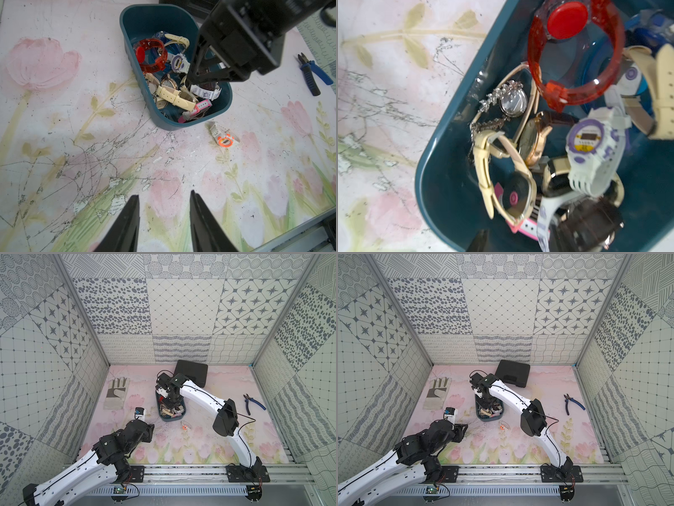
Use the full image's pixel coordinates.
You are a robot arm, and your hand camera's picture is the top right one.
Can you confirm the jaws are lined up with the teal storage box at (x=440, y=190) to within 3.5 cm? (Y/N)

N

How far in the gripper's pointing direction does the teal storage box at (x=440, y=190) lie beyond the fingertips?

It's 2.1 in.

